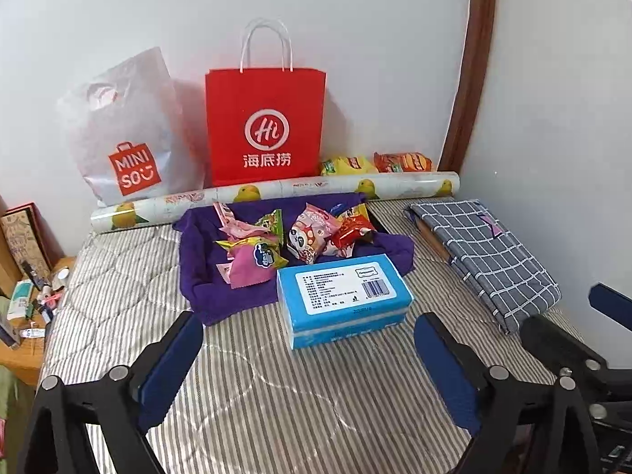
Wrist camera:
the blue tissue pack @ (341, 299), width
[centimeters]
10.0 centimeters
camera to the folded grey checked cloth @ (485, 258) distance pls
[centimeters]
44.3 centimeters
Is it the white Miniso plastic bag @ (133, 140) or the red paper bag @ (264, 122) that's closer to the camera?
the white Miniso plastic bag
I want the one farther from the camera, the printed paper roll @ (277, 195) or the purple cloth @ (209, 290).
the printed paper roll
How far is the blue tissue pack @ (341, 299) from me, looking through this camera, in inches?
12.4 inches
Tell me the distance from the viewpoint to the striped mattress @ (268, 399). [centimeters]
26.6 centimeters
